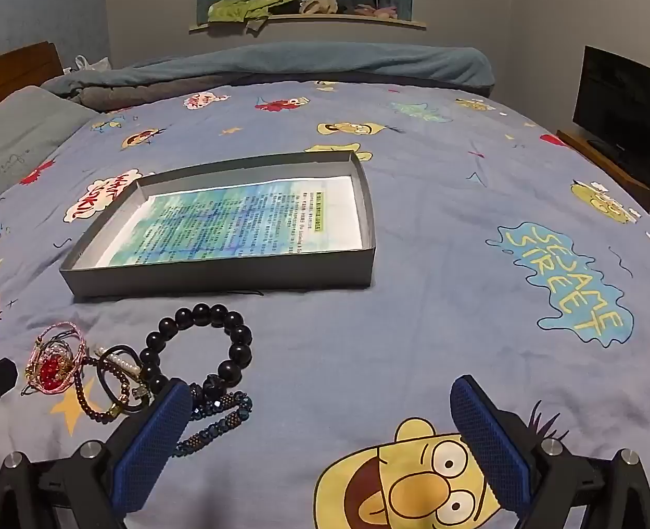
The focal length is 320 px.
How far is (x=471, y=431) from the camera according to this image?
83mm

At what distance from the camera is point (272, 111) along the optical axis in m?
0.691

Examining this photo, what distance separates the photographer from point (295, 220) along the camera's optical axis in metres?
0.318

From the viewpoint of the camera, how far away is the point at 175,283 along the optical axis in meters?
0.236

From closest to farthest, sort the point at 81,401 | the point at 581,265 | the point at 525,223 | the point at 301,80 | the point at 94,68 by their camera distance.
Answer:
the point at 81,401, the point at 581,265, the point at 525,223, the point at 301,80, the point at 94,68

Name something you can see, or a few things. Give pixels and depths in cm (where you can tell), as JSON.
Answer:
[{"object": "black bracelet", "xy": [203, 342]}, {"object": "dark screen", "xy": [635, 108]}, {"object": "box", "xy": [229, 277], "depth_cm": 23.3}]

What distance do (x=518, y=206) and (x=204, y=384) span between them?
38.5cm

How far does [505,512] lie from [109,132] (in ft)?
3.477

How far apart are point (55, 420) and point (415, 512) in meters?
0.248

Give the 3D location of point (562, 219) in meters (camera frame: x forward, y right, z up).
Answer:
(0.323, 0.301, 0.064)

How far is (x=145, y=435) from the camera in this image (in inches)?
2.56

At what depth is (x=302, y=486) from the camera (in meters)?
0.135

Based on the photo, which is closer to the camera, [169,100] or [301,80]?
[169,100]

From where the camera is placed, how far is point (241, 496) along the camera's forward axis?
0.130 meters

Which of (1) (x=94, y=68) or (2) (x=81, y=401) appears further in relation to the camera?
(1) (x=94, y=68)

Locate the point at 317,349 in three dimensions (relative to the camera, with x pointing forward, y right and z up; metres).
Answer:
(0.197, -0.005, -0.053)

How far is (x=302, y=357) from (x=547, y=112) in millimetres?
2033

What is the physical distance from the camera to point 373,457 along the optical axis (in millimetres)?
144
